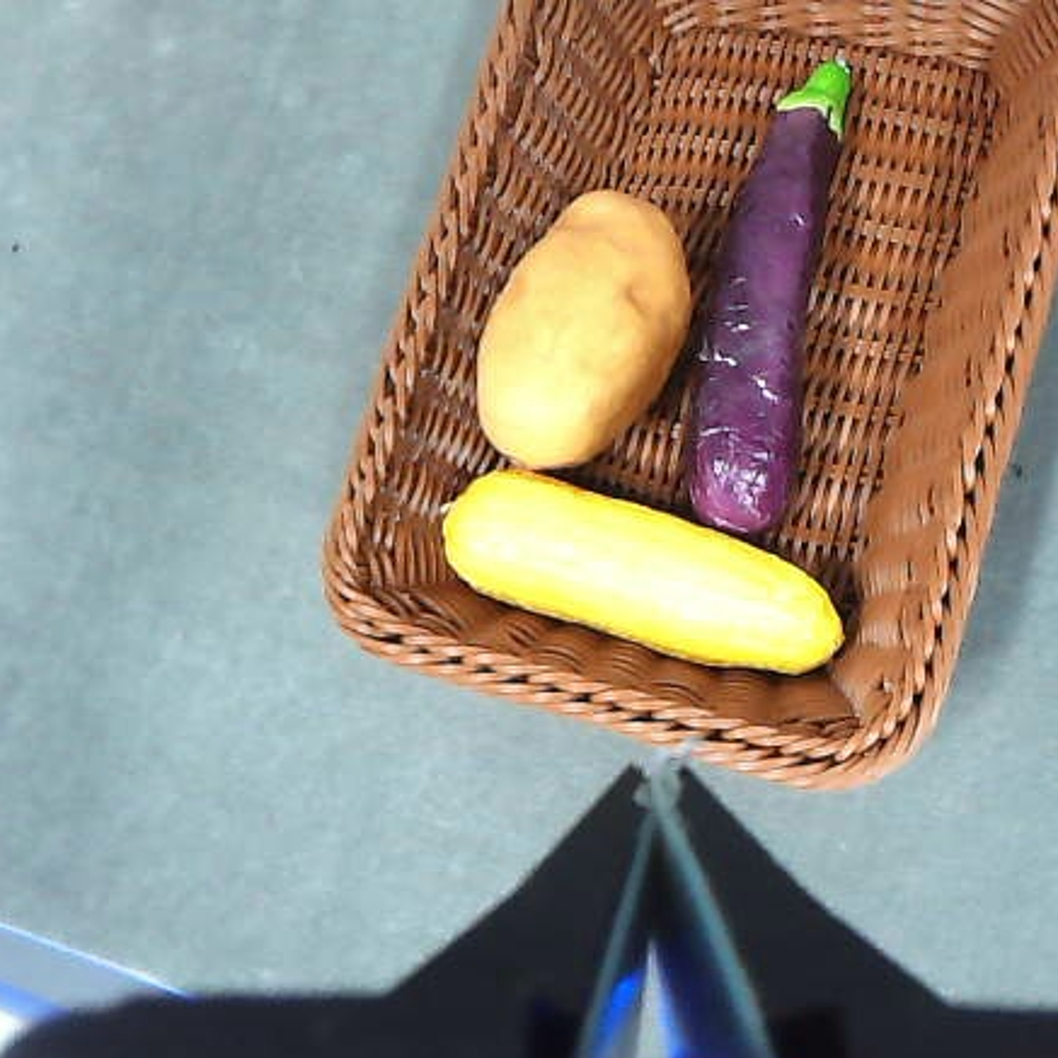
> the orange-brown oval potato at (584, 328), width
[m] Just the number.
0.057
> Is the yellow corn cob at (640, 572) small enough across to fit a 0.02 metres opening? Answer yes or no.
No
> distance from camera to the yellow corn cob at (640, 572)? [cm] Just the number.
33.2
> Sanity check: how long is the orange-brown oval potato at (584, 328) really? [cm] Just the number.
9.1
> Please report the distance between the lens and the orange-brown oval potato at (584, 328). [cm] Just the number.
32.7
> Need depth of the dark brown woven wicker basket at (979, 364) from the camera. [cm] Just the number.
32.3
